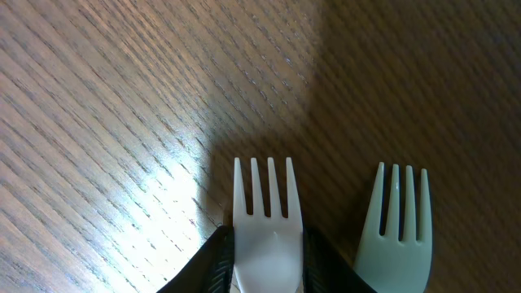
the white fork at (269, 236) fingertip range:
0.4 cm
